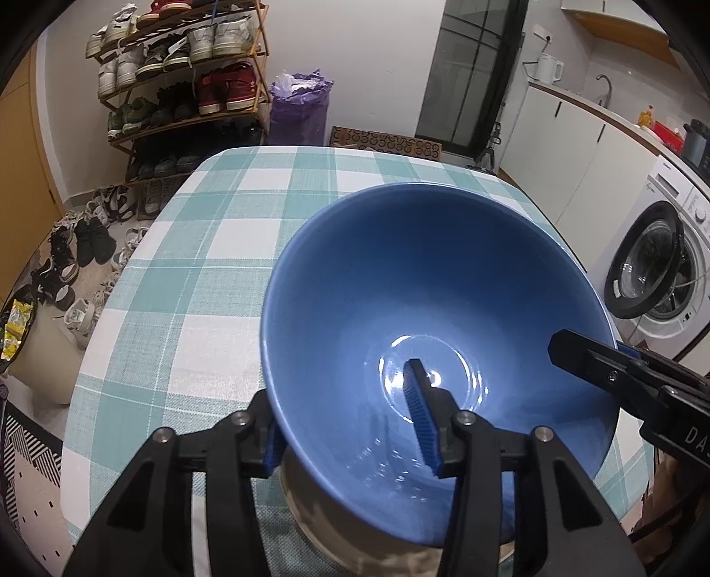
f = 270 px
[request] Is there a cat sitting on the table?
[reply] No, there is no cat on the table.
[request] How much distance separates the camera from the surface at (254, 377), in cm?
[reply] 18.9
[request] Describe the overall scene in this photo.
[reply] A black gripper holds a tilted blue bowl over a table covered with a checked cloth, with a pale round dish beneath it. Behind the table are a rack of shoes, more shoes on the floor and a purple bag. On the right there are white cabinets with a counter and a front-loading washing machine.
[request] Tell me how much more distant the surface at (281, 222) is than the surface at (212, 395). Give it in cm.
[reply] 13.8
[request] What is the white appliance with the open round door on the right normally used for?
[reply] It is normally used for washing clothes.
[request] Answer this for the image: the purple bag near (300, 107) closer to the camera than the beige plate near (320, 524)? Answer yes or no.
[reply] No
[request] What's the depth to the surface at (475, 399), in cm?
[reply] 14.9
